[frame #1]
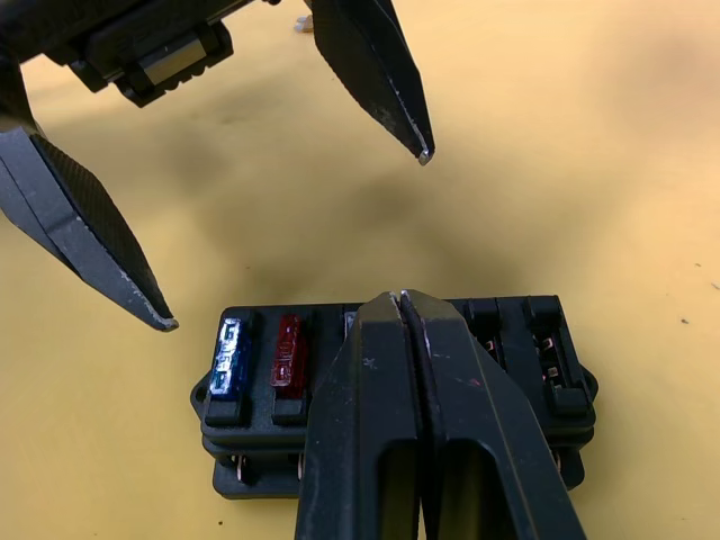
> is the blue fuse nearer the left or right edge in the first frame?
Left
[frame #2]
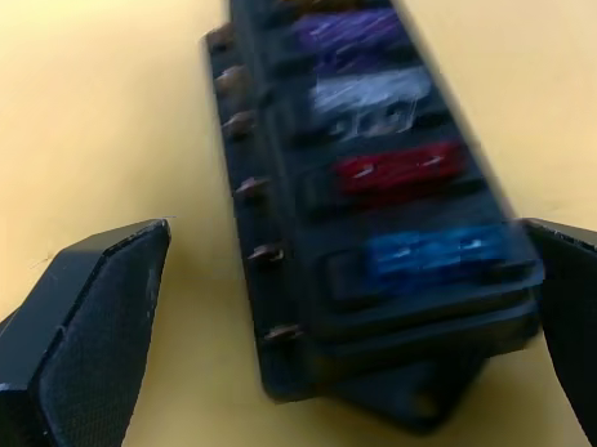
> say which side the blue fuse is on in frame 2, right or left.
Right
